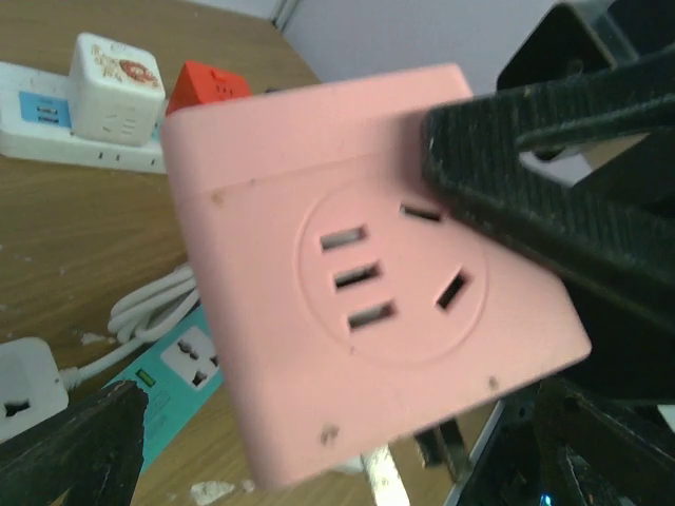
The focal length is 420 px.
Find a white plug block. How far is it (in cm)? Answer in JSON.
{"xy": [116, 90], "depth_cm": 29.6}
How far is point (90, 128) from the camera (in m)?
0.32
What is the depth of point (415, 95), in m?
0.07
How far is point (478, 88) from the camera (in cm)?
62.5
